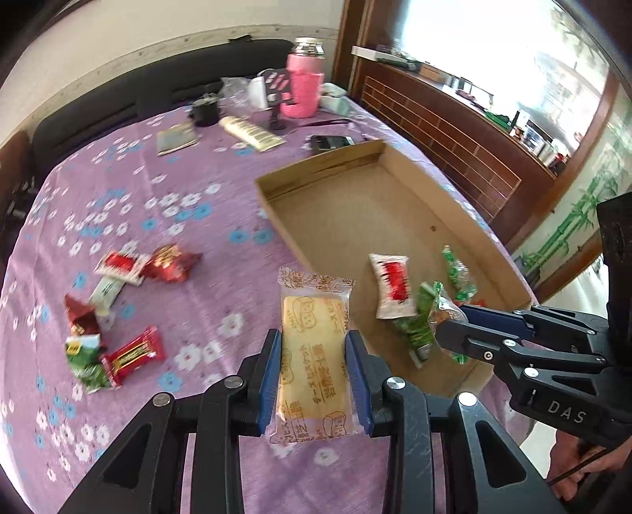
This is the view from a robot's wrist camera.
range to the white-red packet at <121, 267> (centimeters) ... 21.2
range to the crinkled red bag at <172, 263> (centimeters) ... 20.6
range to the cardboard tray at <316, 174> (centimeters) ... 29.0
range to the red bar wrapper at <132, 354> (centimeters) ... 16.5
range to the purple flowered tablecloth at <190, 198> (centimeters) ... 29.0
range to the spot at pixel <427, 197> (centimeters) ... 29.5
